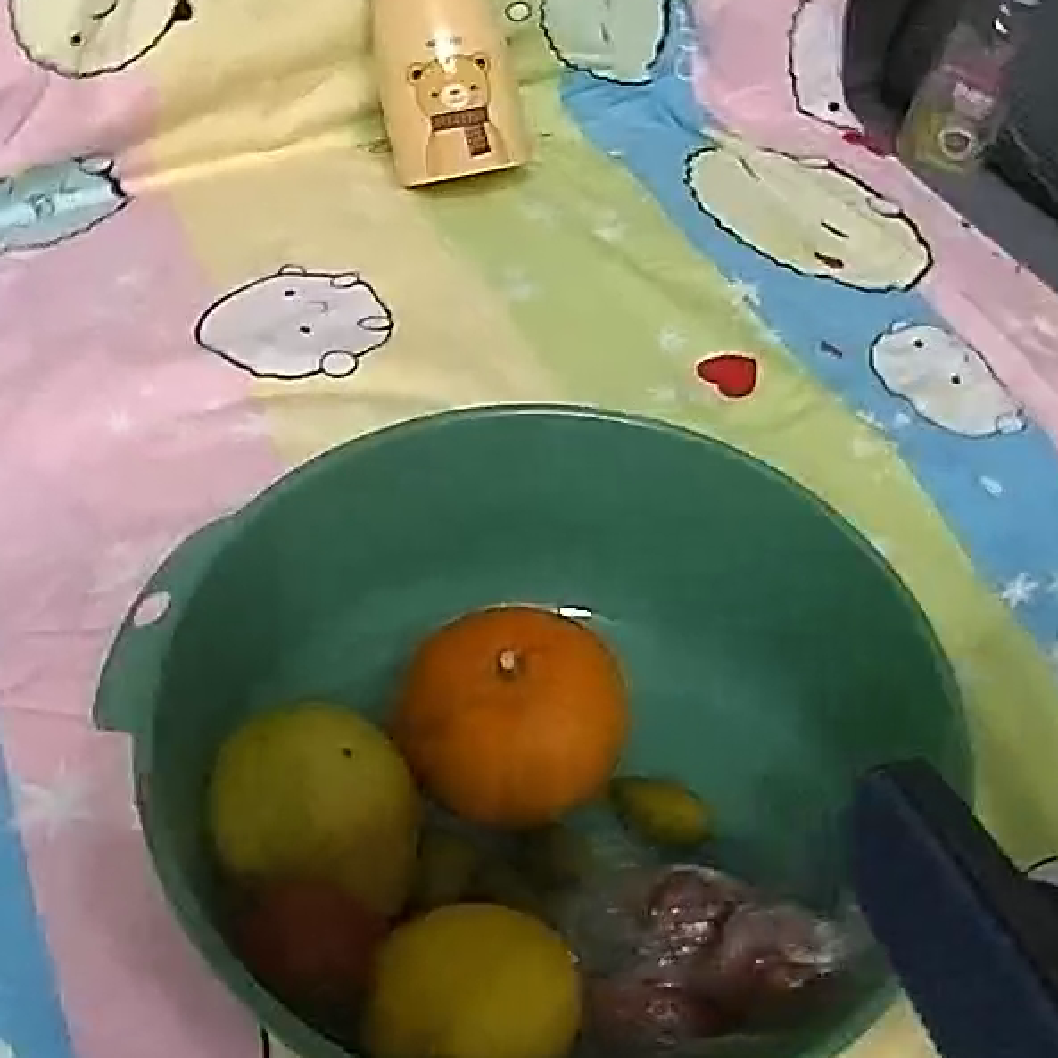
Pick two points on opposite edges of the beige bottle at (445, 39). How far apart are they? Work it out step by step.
Actual size ≈ 6.1 cm
Endpoints: (376, 55), (496, 29)
Apparent size = sqrt((496 - 376)^2 + (55 - 29)^2) = 123 px
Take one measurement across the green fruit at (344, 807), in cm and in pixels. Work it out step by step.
Actual size ≈ 5.4 cm
Endpoints: (211, 773), (416, 826)
Apparent size = sqrt((416 - 211)^2 + (826 - 773)^2) = 212 px
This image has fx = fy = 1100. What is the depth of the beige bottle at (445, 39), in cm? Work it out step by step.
Distance from the camera = focal length * actual size / apparent size = 1100 * 6.1 / 123 = 54.6 cm
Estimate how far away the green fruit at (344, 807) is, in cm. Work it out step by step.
Distance from the camera = focal length * actual size / apparent size = 1100 * 5.4 / 212 = 28.0 cm
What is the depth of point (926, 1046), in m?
0.252
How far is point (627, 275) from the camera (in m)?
0.508
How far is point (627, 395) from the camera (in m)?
0.447
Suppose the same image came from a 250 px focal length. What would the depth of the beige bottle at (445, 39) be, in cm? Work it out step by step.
Distance from the camera = focal length * actual size / apparent size = 250 * 6.1 / 123 = 12.4 cm
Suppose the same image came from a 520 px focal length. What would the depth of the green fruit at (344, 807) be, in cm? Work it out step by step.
Distance from the camera = focal length * actual size / apparent size = 520 * 5.4 / 212 = 13.2 cm
